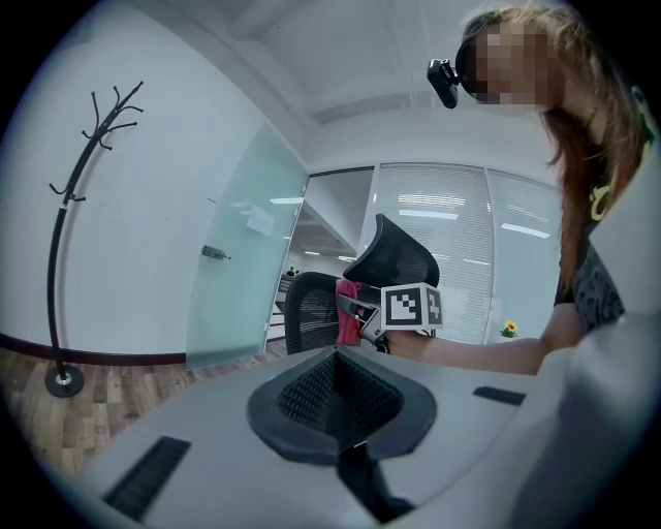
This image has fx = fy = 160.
Estimate how far from the lens pixel <298, 166> is. Report lengths in meters. Return JSON. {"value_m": 1.75}
Estimate how far from the lens pixel <293, 162> is. Report lengths in meters. Return JSON. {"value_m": 1.66}
Estimate how far from the lens pixel <219, 146> is. Report lengths in meters. Return JSON. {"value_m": 0.92}
Estimate how far from the lens pixel <333, 126> is. Report lengths in meters. Return JSON. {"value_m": 1.96}
Estimate how far from the lens pixel <369, 154> is. Report lengths in meters. Return JSON. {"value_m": 1.55}
Estimate how far from the lens pixel <283, 221> is. Report lengths in meters. Return JSON. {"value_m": 1.68}
the depth at pixel <284, 129> in meters? Return JSON. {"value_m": 1.52}
Pixel <369, 154> from pixel <219, 146>, distance in meters? Return JSON. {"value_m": 1.53}
